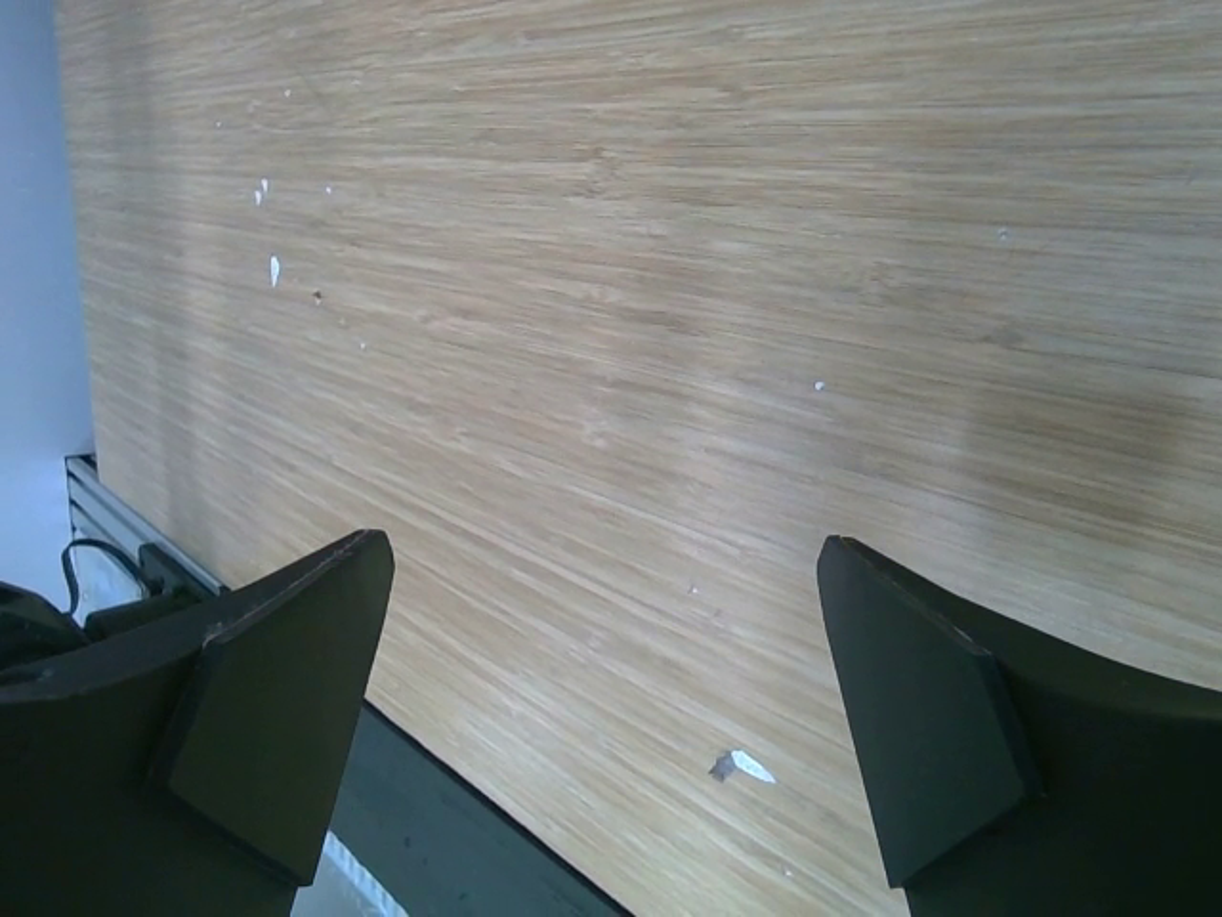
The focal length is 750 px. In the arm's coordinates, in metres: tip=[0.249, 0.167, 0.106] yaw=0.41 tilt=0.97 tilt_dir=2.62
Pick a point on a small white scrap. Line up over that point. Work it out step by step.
Small white scrap: pixel (745, 763)
Where the gripper would land: (813, 485)
Error right in the picture ≈ -0.022 m
Error up in the picture ≈ -0.098 m
Picture right, in the arm's axes = (cos(yaw), sin(yaw)) = (cos(0.41), sin(0.41)) = (0.917, 0.399)
Picture up, in the arm's axes = (-sin(yaw), cos(yaw)) = (-0.399, 0.917)
Move = error right × picture right + error up × picture up = -0.022 × (0.917, 0.399) + (-0.098) × (-0.399, 0.917) = (0.019, -0.099) m
New position = tip + move = (0.249, 0.167) + (0.019, -0.099) = (0.268, 0.068) m
Distance to move = √(0.019² + (-0.099)²) = 0.101 m
Already lined up (within 0.02 m)? 0.101 ≥ 0.02, so no
